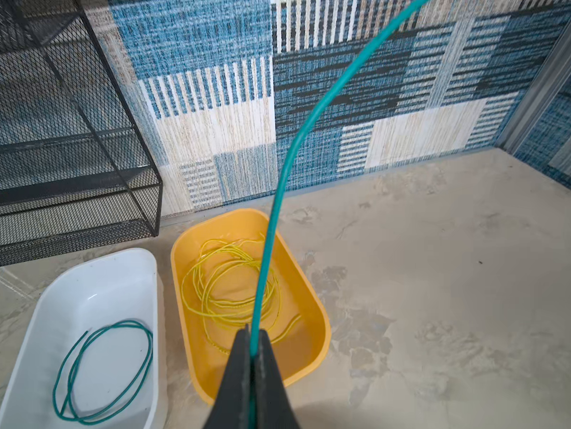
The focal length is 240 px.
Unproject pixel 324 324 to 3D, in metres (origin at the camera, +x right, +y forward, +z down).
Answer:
(0.042, 0.285, 0.117)

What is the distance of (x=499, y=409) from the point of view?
0.984 feet

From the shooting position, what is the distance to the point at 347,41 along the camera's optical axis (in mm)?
405

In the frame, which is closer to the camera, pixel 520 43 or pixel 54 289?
pixel 54 289

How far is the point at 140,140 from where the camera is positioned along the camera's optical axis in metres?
0.357

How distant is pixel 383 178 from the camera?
56.0 centimetres

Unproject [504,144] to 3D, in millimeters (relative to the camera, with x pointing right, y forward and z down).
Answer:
(521, 649, -158)

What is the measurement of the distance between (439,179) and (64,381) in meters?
0.724

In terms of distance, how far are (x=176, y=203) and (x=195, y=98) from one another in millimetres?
213

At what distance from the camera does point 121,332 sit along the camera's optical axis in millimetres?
330

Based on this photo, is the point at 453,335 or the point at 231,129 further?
the point at 231,129

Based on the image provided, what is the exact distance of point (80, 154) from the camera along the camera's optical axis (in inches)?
14.58

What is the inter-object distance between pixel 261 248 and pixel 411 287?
0.237 m

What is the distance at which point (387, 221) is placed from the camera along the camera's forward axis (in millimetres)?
477

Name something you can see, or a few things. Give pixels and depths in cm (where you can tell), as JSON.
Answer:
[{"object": "white plastic tub", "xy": [102, 274], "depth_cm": 35.1}, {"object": "yellow plastic tub", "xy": [311, 297], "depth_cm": 31.3}, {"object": "dark green wire coil", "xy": [118, 324]}, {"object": "yellow wire coil", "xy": [233, 286]}]

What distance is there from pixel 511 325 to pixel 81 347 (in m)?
0.583

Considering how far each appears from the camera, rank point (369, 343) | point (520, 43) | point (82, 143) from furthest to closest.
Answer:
point (520, 43), point (82, 143), point (369, 343)

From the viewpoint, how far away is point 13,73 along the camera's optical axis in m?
0.279
